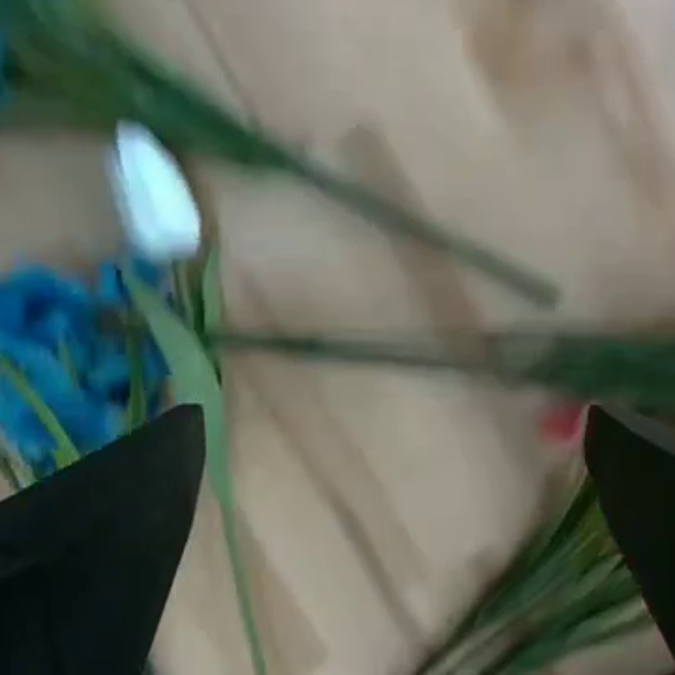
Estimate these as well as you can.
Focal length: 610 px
Were the white bud exchanged with an item placed at the very middle of the picture, in which direction, left or right, would the white bud be carried?
Answer: right
If I slice the image with a vertical cut through the gripper, which piece, right or left, would contain the white bud?
Answer: left
